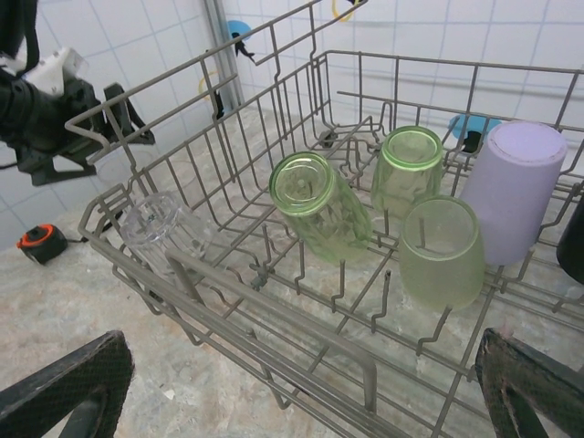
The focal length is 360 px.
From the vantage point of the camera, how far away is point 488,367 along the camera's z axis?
0.289 ft

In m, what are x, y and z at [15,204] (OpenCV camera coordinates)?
(-0.481, -0.025, 0.606)

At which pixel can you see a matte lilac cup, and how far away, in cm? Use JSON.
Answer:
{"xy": [516, 192], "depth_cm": 32.0}

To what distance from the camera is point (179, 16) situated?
731 mm

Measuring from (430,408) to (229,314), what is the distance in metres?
0.212

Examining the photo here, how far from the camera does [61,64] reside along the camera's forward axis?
355 mm

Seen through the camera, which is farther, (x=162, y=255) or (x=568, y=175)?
(x=568, y=175)

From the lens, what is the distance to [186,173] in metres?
0.664

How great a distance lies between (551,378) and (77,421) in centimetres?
10.1

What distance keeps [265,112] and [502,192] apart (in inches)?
23.81

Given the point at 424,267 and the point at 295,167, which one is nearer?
the point at 424,267

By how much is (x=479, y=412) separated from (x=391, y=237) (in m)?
0.204

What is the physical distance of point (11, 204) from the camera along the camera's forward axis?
0.602 m

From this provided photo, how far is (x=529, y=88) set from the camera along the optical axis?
1.696 feet

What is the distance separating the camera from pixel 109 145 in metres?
0.358

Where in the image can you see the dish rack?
(274, 312)

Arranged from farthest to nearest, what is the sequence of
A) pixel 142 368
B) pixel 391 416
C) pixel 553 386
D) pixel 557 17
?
1. pixel 557 17
2. pixel 142 368
3. pixel 391 416
4. pixel 553 386

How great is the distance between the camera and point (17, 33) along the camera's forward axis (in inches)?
11.26

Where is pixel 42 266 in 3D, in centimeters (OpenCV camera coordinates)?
(-37.3, 7.0, 52.0)
